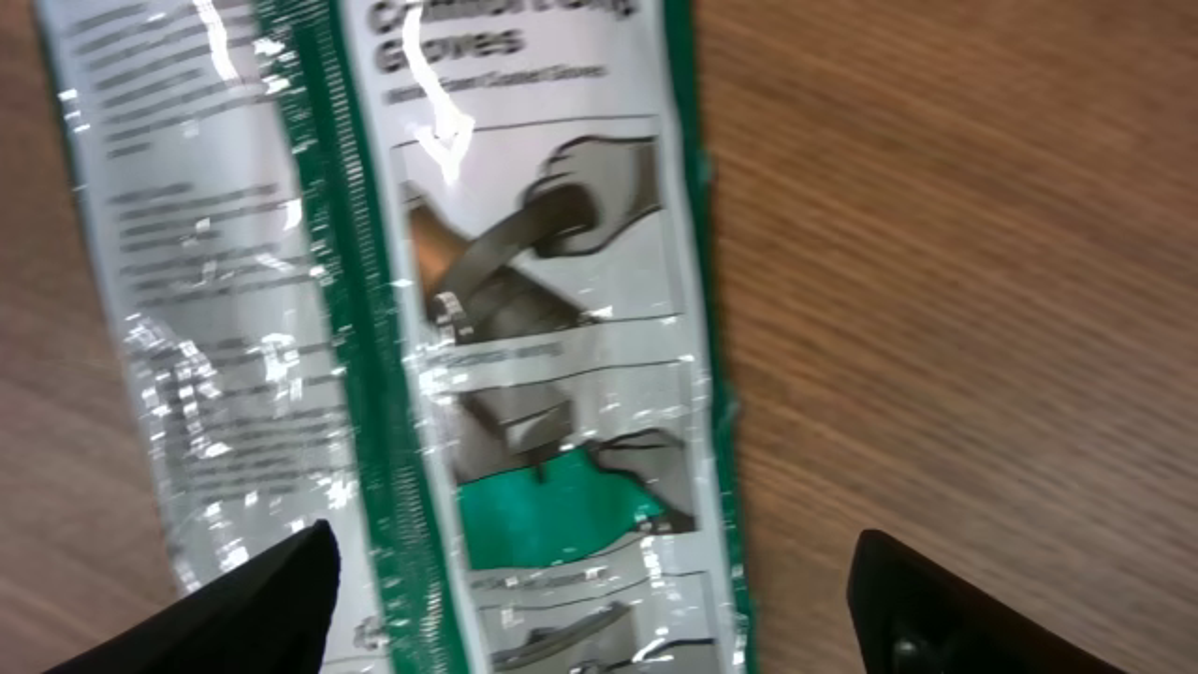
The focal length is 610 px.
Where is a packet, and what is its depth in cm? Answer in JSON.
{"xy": [394, 180], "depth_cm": 13.2}
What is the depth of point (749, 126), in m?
0.123
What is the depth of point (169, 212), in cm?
13.9
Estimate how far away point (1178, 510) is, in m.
0.127
